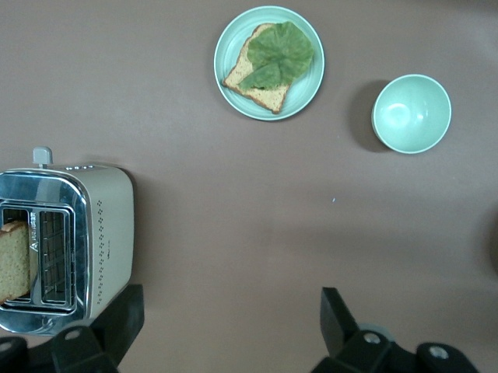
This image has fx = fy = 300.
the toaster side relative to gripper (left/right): Left.
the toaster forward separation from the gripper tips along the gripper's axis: 0.268 m.
